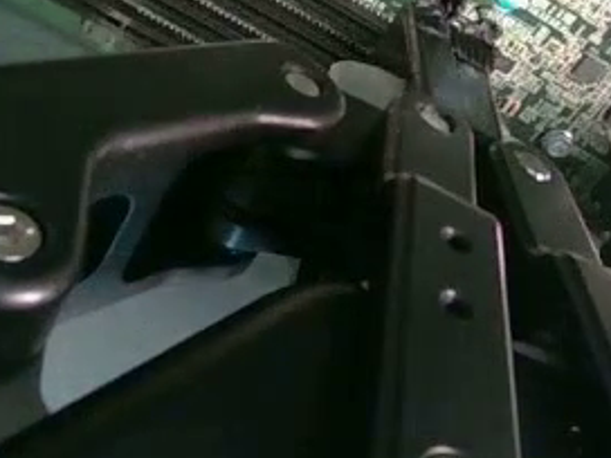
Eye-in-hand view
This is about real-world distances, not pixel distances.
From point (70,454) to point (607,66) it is 18.0 cm.
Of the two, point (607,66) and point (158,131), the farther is point (607,66).
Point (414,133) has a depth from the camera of 11.3 cm.
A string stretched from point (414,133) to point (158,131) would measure 3.5 cm.
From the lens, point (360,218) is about 10.5 cm away.
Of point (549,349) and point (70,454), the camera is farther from point (549,349).
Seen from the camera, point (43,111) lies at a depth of 8.8 cm.
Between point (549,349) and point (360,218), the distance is 2.6 cm.
